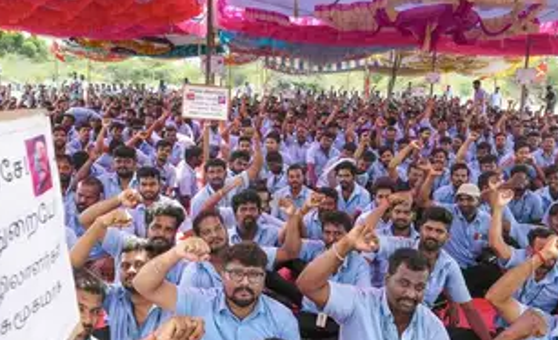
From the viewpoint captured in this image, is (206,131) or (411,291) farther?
(206,131)

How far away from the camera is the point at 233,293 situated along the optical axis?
3.22 meters

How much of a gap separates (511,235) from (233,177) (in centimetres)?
322

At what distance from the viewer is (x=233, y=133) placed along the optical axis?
11.9 m

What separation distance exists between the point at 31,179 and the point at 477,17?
10426 millimetres

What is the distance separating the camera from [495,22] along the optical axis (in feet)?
34.6

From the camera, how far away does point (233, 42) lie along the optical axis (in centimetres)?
1847

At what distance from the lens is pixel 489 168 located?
7.55m

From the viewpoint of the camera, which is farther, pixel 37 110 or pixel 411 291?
pixel 411 291

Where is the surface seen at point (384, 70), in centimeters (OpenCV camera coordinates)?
(500, -469, 2701)

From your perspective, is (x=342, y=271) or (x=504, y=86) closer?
(x=342, y=271)

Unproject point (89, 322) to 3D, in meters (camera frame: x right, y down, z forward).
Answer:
(-0.91, 0.74, 2.76)

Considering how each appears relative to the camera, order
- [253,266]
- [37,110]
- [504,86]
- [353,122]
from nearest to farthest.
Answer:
1. [37,110]
2. [253,266]
3. [353,122]
4. [504,86]

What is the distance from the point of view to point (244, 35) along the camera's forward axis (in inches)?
641

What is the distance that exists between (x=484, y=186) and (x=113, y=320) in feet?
15.2

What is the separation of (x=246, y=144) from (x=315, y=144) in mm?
1372

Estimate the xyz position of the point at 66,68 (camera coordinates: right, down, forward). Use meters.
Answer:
(-20.10, -9.57, 55.18)

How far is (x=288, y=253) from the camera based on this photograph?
4962mm

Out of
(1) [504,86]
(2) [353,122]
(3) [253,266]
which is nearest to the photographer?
(3) [253,266]

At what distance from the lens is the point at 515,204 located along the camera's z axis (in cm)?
667

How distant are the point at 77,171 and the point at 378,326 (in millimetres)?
4184

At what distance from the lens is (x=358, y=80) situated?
54584 millimetres

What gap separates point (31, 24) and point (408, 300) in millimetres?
15060
